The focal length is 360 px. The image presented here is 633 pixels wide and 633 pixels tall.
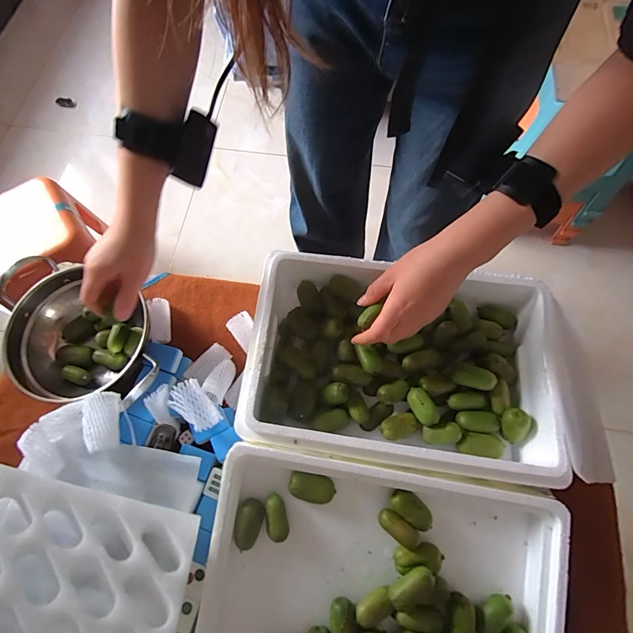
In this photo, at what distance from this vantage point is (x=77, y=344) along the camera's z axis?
48.2 centimetres

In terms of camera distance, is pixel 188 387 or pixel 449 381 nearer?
pixel 188 387

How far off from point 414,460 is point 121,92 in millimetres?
457

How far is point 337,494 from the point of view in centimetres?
38.9

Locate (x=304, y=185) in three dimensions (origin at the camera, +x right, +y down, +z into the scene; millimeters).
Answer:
(-26, -255, 715)

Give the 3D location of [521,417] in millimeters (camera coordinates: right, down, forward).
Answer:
(220, 111, 413)

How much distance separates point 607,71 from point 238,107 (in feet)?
3.67

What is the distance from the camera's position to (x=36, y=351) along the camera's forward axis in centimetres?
46.3

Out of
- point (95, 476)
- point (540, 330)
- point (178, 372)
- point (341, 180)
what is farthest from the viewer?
point (341, 180)

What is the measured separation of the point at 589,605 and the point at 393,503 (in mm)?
267

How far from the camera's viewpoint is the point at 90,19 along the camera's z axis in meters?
1.70

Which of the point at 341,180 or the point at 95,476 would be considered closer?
the point at 95,476

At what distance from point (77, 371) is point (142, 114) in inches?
13.08

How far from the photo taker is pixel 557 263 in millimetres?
1179

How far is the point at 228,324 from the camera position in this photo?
0.50m

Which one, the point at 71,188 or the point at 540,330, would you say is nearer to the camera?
the point at 540,330

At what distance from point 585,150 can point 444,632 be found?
1.496ft

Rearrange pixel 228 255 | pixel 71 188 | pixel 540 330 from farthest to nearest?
pixel 71 188 > pixel 228 255 > pixel 540 330

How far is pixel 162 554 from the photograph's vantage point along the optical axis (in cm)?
33.7

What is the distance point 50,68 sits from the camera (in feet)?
5.11

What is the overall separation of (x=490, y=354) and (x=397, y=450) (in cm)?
17.2

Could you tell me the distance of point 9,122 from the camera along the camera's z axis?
1.39 m

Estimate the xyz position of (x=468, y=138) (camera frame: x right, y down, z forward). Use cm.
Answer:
(18.5, -22.0, 46.6)
